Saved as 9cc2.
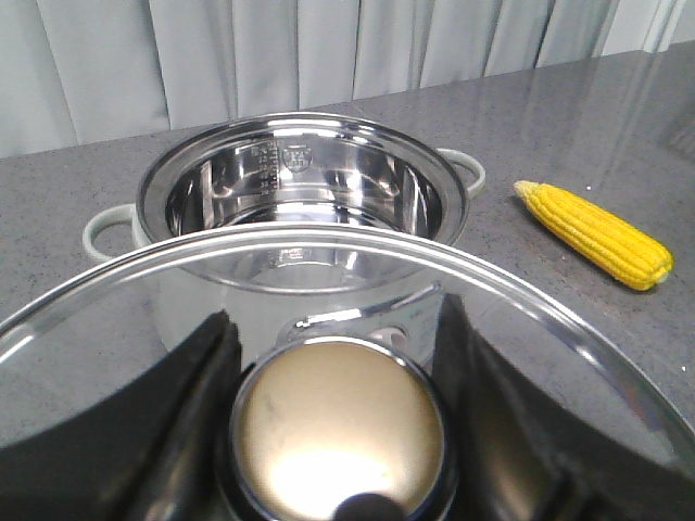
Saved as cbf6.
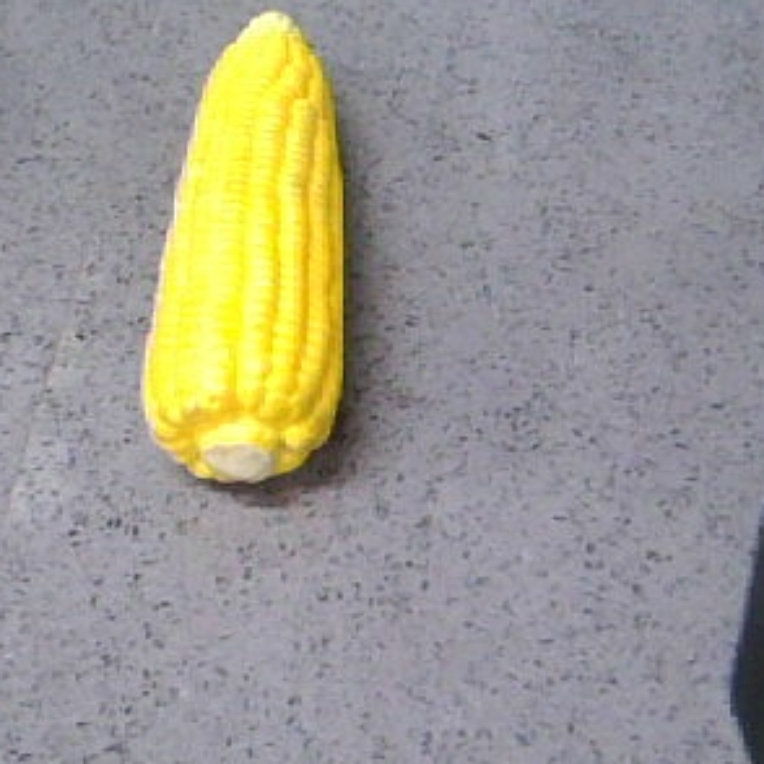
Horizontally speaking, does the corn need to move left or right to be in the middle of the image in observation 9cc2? left
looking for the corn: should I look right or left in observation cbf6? left
